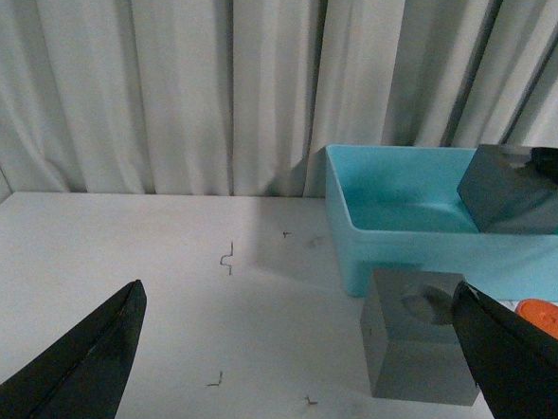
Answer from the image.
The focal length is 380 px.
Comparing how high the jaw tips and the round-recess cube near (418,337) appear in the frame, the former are higher.
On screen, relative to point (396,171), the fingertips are lower.
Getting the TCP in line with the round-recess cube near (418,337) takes 12.3 cm right and 17.7 cm down.
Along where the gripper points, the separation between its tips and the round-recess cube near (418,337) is 13.4 cm.
